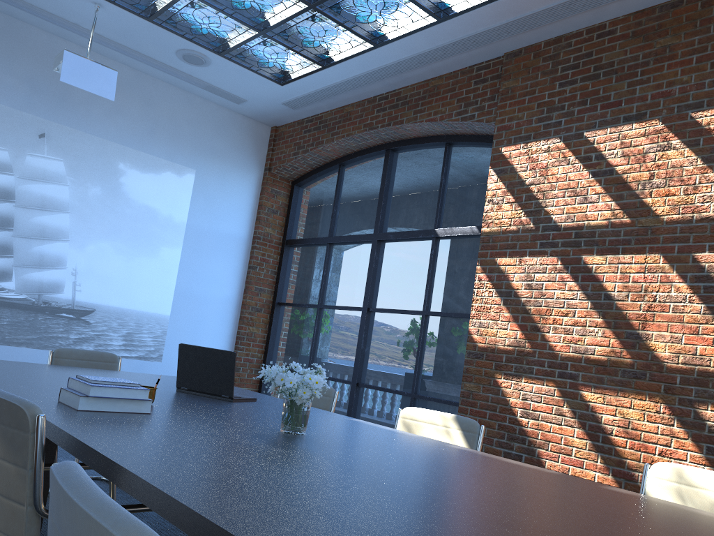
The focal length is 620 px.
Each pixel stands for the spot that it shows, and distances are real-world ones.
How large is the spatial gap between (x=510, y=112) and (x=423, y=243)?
5.48 ft

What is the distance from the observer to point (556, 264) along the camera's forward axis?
4733 millimetres

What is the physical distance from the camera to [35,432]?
63.4 inches

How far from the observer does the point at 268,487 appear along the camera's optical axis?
1557 mm

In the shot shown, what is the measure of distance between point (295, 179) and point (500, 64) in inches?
139

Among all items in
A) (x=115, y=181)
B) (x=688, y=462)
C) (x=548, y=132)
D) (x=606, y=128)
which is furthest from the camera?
(x=115, y=181)

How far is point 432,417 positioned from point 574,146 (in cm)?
257

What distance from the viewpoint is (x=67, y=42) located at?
6.54 metres

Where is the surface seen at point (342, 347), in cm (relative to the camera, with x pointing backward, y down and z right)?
(-713, 63, -17)

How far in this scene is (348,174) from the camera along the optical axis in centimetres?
763

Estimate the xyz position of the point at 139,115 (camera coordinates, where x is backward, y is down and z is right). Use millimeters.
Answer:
(-7073, -2026, -2486)

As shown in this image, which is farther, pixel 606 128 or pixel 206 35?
pixel 206 35

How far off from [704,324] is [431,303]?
2766 mm

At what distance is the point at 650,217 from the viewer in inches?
168

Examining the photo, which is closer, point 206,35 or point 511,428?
point 511,428

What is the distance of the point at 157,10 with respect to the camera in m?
5.67

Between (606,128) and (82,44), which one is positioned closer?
(606,128)

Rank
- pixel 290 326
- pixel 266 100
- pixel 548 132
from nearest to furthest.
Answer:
1. pixel 548 132
2. pixel 266 100
3. pixel 290 326

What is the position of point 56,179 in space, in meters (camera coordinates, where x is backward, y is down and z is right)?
(-6.50, -1.19, -3.16)

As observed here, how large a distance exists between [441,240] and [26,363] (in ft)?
12.9

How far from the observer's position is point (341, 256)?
7.45 meters

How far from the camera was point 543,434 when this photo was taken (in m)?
4.56

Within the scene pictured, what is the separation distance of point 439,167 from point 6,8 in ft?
14.9
